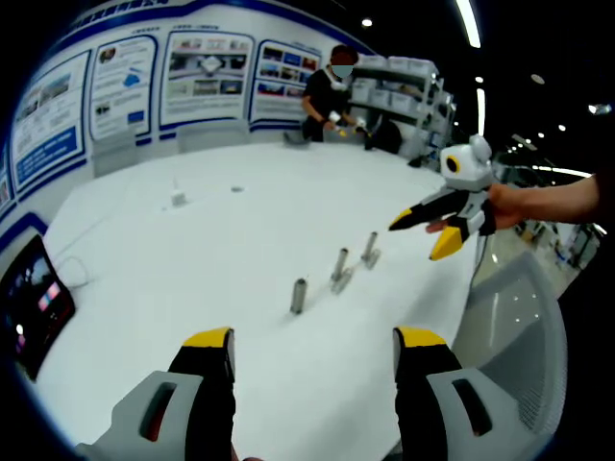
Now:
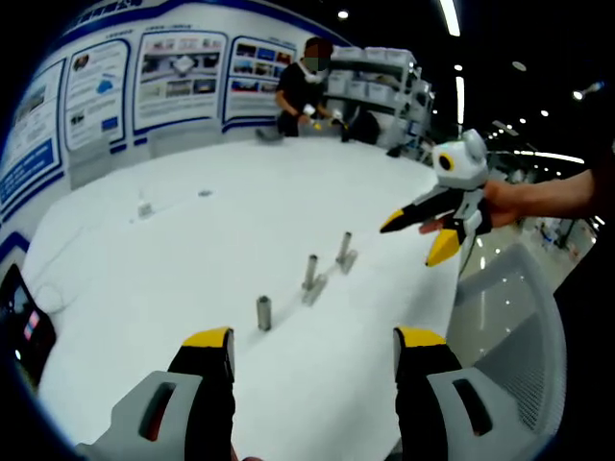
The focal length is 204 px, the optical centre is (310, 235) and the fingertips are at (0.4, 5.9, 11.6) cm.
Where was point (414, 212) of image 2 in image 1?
[421, 211]
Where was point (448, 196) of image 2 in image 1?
[454, 197]
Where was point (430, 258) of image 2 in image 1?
[433, 253]
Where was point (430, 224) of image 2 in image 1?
[436, 224]
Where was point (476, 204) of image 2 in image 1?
[479, 204]
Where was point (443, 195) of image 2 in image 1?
[450, 196]
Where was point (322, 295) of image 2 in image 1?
[348, 286]
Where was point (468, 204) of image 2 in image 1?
[472, 204]
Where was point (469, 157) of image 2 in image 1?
[475, 160]
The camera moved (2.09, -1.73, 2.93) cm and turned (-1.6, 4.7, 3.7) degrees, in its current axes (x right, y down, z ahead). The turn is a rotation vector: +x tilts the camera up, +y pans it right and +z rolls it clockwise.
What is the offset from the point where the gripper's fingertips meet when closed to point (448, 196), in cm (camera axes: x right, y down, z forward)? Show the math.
Match in image 1: (454, 197)
Lens distortion: too large to triangulate
Depth ~ 24.3 cm
Right of the camera ~ 19.9 cm
Down from the camera ~ -5.6 cm
Offset = (right, down, depth) - fingertips = (19.9, -5.6, 24.3) - (0.4, 5.9, 11.6) = (19.5, -11.5, 12.7) cm
Would the fingertips close on that exact spot? no
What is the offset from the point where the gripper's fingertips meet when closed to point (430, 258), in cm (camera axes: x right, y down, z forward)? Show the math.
Match in image 1: (433, 253)
Lens distortion: too large to triangulate
Depth ~ 17.7 cm
Right of the camera ~ 11.8 cm
Down from the camera ~ 2.3 cm
Offset = (right, down, depth) - fingertips = (11.8, 2.3, 17.7) - (0.4, 5.9, 11.6) = (11.4, -3.6, 6.1) cm
Would the fingertips close on that exact spot? no
